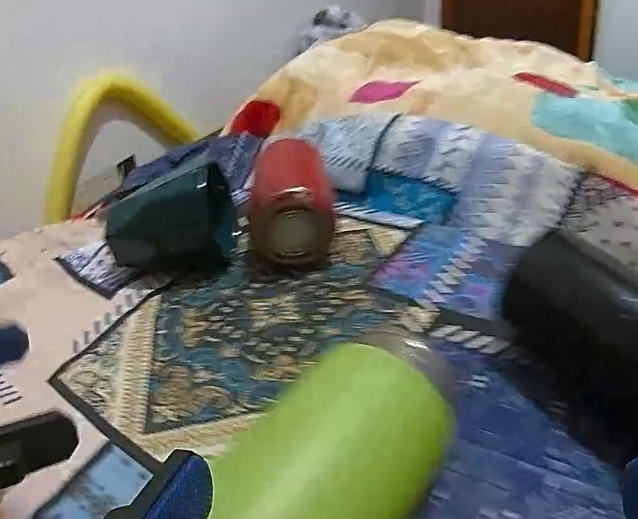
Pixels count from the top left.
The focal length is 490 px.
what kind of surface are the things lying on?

a patterned patchwork-style cloth

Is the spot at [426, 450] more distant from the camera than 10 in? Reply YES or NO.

NO

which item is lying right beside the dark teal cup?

the red cylindrical one

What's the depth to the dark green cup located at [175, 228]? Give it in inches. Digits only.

12.4

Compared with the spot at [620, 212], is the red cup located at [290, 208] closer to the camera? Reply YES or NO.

YES

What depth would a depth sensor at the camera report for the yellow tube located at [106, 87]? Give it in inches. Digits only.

47.2

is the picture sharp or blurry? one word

blurry

